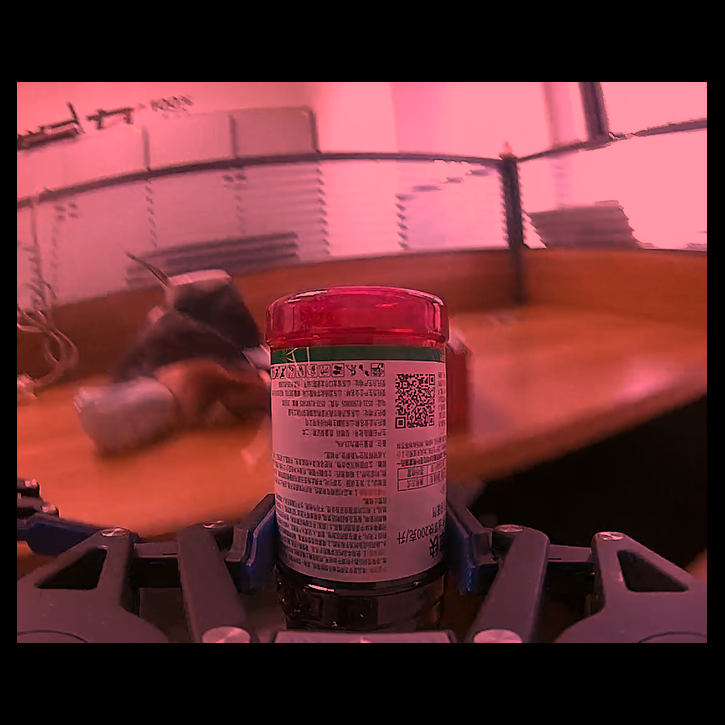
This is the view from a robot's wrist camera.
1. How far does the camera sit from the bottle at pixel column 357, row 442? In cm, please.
9.4 centimetres
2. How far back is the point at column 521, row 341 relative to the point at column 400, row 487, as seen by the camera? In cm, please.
55.1 centimetres
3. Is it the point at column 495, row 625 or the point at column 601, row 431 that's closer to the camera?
The point at column 495, row 625
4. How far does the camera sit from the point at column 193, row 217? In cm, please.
80.9 centimetres
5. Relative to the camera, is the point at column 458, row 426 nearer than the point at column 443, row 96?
Yes
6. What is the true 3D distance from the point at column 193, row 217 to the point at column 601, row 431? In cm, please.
76.6 centimetres
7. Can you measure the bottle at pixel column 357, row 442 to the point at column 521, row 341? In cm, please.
60.1 centimetres
